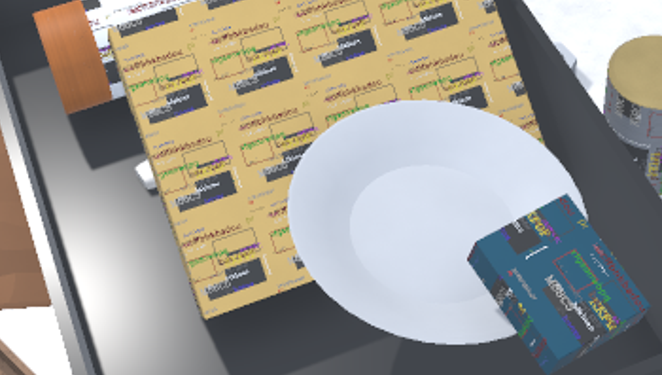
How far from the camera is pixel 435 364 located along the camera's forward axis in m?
1.004

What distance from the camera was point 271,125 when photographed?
1.004 meters

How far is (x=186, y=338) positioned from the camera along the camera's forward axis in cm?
103.4

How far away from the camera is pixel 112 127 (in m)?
1.167

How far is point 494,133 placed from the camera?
3.330 feet

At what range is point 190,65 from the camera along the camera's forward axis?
3.272 ft

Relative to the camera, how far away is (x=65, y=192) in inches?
44.40

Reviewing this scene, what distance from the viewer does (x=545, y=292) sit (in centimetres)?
88.9

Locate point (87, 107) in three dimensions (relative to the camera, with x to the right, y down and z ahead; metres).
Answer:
(-0.200, -0.066, 1.150)

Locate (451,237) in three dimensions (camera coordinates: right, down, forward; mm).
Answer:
(84, 35, 972)

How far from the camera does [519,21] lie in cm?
105.7
